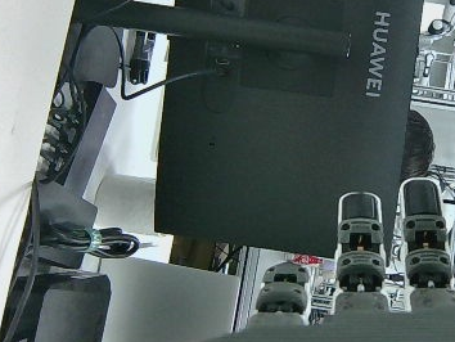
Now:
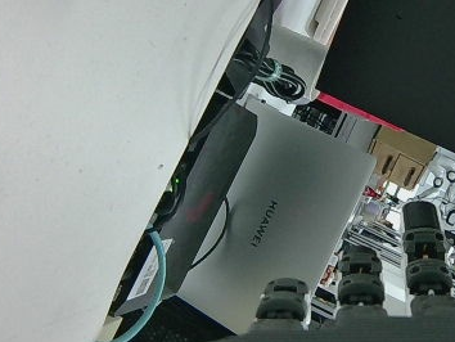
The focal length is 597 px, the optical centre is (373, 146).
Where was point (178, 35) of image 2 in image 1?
out of view
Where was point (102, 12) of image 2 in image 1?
out of view
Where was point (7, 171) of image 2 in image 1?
out of view
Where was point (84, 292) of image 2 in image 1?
out of view
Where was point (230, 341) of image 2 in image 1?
on the gripper
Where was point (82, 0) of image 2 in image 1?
out of view
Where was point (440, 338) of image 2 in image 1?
on the gripper
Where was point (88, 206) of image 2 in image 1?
out of view
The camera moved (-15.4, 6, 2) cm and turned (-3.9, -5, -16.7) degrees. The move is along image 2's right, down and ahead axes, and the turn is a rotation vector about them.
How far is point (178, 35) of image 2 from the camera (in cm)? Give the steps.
Match in image 1: out of view, so can't triangulate
Estimated depth ≈ 42.5 cm
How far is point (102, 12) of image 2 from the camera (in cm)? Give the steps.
Match in image 1: out of view, so can't triangulate
Estimated depth ≈ 32.9 cm
